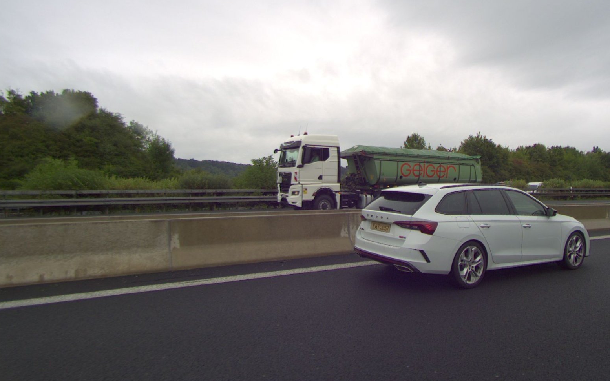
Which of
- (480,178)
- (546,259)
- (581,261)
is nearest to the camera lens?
(546,259)

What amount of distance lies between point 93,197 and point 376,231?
18.9m

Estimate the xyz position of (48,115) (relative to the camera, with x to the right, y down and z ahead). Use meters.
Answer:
(-27.43, -7.77, 43.73)

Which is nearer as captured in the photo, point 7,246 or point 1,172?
point 7,246

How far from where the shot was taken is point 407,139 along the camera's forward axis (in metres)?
70.5

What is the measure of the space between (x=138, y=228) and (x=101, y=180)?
1640 cm

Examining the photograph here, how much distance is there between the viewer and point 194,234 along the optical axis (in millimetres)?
6845

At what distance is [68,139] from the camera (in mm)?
41037

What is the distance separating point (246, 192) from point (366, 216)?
19530mm

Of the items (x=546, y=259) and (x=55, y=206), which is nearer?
(x=546, y=259)

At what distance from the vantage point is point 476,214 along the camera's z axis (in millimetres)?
5474

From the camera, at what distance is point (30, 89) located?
48.2 meters

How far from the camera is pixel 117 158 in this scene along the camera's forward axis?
143 ft

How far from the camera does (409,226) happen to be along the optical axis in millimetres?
4930

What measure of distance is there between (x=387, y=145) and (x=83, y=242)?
15.7 m

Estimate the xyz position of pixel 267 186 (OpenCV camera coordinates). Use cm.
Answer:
(-226, -27, 2393)

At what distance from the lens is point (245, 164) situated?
2503cm

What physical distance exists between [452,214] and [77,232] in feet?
18.2

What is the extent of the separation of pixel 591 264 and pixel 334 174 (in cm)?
1176

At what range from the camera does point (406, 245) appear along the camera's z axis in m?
4.91

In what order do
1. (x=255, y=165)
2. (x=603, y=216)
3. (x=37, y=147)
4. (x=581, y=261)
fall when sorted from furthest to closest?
1. (x=37, y=147)
2. (x=255, y=165)
3. (x=603, y=216)
4. (x=581, y=261)

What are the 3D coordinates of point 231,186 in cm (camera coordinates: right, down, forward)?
(-427, -26, 2309)

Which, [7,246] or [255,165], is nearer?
[7,246]
